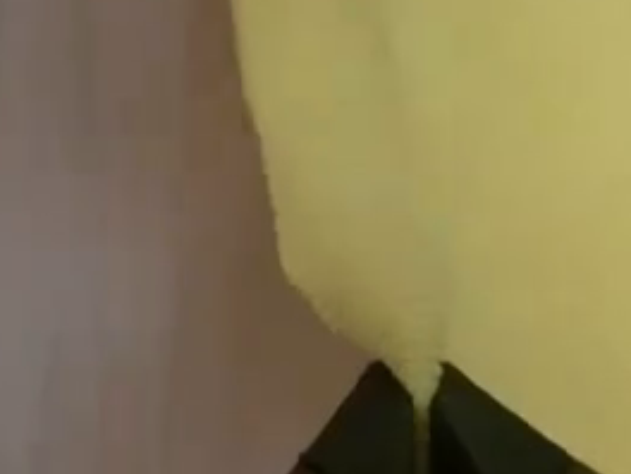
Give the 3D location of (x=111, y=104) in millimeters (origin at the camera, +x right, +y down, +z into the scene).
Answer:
(-40, -26, 153)

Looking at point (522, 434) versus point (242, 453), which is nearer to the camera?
point (522, 434)

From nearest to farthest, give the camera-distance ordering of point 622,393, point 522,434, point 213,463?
point 522,434 → point 213,463 → point 622,393

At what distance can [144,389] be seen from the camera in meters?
0.144

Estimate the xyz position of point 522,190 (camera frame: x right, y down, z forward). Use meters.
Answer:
(0.045, -0.010, 0.168)

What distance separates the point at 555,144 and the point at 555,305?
0.119 feet

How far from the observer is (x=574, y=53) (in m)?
0.179

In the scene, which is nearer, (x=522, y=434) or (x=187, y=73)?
(x=522, y=434)

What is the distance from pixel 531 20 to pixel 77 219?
0.109m

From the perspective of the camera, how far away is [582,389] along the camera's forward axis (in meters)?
0.162

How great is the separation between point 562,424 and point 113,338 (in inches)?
3.66

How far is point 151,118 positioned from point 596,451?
0.115 metres

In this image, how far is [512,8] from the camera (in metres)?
0.177

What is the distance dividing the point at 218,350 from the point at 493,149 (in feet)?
0.240

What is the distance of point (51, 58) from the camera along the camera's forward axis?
0.499 feet

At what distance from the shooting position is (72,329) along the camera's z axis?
143 mm

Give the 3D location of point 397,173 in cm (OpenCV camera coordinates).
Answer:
(1.7, -1.3, 16.1)

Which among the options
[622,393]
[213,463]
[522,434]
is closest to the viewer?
[522,434]

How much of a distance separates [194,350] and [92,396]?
20 millimetres

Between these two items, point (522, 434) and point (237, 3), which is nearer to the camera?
point (522, 434)

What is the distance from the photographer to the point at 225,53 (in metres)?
0.161

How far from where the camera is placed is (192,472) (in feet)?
0.468

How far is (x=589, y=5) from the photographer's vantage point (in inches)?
7.18
